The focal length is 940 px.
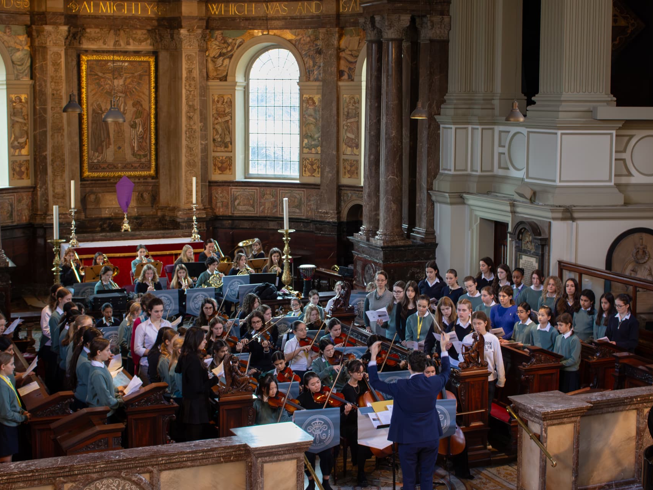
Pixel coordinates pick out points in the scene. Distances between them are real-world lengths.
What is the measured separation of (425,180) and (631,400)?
9.64m

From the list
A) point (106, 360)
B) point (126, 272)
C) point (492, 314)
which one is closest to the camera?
point (106, 360)

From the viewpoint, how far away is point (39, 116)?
19601 millimetres

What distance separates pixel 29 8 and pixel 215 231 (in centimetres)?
624

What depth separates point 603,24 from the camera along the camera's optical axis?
14215 millimetres

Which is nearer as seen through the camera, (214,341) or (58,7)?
(214,341)

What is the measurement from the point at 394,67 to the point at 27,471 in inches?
460

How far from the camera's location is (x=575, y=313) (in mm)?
12219

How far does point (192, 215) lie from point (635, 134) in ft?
33.4

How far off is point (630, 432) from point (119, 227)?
14774 millimetres

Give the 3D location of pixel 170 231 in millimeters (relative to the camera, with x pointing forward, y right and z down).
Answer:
(20086, -3349, -299)

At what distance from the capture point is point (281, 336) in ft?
40.3

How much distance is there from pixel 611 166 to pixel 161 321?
722 cm

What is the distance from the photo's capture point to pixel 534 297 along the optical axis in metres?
13.2

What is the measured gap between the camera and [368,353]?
1067 cm

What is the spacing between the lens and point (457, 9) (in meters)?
16.8

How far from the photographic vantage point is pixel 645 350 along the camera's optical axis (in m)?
12.4

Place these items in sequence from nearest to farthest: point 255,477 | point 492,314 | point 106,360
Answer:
point 255,477 → point 106,360 → point 492,314

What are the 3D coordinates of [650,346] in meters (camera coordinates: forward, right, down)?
(12.33, 4.23, 1.32)

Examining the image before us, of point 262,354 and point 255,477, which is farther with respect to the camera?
point 262,354

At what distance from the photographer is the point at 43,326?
1200 cm

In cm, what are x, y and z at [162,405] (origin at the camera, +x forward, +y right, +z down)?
(924, -162, 158)

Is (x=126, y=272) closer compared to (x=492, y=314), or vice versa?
(x=492, y=314)
